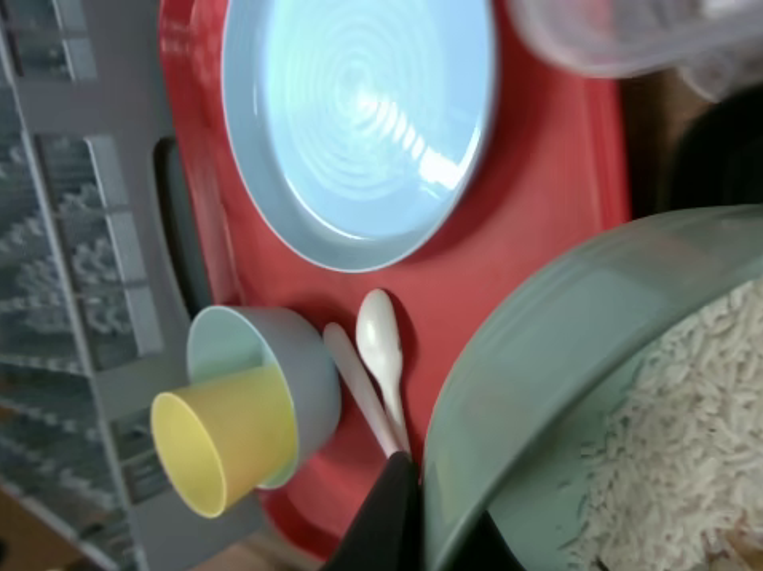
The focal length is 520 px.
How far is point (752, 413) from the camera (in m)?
0.10
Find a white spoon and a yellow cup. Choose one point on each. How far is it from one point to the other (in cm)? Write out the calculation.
White spoon: pixel (375, 318), depth ≈ 28.6 cm
Yellow cup: pixel (224, 421), depth ≈ 27.3 cm
Difference in the image plane ≈ 9.6 cm
Depth difference = 28.6 − 27.3 = 1.3 cm
Distance = √(difference in the image plane² + depth difference²) = √(9.6² + 1.3²) = 9.7 cm
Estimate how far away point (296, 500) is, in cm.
39.3
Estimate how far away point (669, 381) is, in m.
0.11
